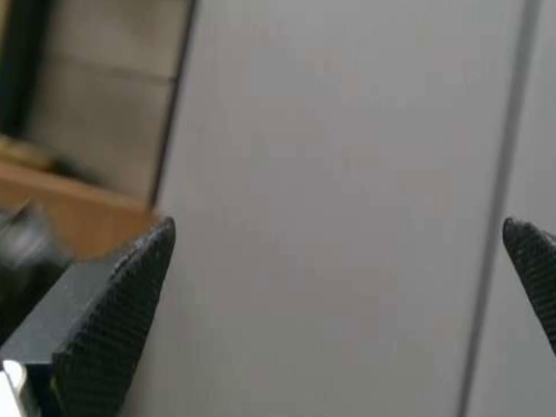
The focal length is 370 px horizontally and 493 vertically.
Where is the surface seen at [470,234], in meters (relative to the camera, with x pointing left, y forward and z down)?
(-0.231, 0.426, 0.024)

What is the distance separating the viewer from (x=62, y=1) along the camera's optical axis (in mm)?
701

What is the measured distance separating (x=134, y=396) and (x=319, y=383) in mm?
312

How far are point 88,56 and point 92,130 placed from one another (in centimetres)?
9.9

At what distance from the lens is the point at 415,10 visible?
46.1 centimetres

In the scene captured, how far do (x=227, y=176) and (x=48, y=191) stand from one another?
22.7 cm

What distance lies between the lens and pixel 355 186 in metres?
0.480

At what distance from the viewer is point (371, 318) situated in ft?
1.528

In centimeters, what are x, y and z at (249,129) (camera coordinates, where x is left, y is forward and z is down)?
(4.0, 54.0, -8.5)

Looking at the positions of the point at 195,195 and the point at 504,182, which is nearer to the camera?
the point at 504,182

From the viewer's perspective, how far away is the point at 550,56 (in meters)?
0.401

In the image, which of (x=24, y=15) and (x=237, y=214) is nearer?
(x=237, y=214)

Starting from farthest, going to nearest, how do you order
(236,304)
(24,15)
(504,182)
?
(24,15) > (236,304) > (504,182)

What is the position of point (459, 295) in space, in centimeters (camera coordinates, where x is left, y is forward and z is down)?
(-22.0, 42.7, 7.9)

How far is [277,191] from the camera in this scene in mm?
520

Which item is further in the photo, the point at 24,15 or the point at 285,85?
the point at 24,15

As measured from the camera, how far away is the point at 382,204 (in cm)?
46.6

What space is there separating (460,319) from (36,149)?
741mm

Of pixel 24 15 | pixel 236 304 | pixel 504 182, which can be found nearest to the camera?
pixel 504 182

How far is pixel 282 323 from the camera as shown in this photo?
50.9 cm

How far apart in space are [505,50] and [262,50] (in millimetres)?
316

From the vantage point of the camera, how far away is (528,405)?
1.297 feet

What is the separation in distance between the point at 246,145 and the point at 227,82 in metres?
0.080
